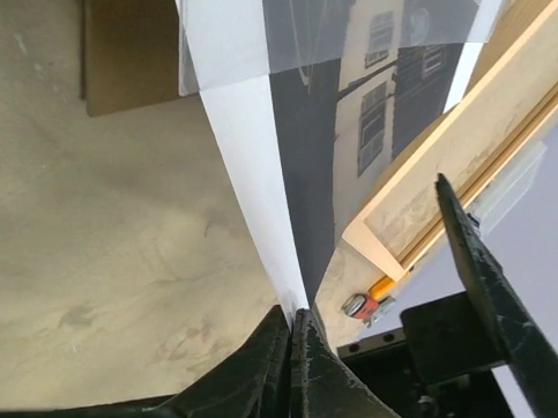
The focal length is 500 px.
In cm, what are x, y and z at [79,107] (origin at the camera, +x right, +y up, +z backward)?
(-6.4, 3.2, -16.7)

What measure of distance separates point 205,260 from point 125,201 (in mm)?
90

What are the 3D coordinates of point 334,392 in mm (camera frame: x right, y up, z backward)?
(9, -30, -80)

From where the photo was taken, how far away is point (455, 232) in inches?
8.39

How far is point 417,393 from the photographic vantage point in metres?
0.236

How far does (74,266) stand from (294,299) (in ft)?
0.391

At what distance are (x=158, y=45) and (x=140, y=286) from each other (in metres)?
0.139

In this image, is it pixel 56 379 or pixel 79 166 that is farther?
pixel 56 379

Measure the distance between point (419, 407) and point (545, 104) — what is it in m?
0.548

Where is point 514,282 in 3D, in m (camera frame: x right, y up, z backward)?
(0.434, -0.135, -0.874)

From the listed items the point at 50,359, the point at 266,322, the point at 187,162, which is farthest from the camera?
the point at 50,359

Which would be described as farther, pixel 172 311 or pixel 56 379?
pixel 172 311

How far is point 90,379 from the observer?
0.962 ft

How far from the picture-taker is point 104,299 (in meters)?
0.250

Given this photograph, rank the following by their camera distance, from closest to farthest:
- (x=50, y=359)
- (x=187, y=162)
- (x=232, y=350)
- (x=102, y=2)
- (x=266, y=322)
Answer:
(x=266, y=322) < (x=102, y=2) < (x=187, y=162) < (x=50, y=359) < (x=232, y=350)

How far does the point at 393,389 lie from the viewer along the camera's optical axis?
247 mm

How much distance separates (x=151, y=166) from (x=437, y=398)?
169 mm

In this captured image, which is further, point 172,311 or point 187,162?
point 172,311

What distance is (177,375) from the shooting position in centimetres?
38.5

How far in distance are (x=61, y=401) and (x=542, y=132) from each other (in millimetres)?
797

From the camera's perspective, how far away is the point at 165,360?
35.0 centimetres

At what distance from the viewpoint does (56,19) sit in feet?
0.468

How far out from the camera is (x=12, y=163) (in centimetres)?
16.4
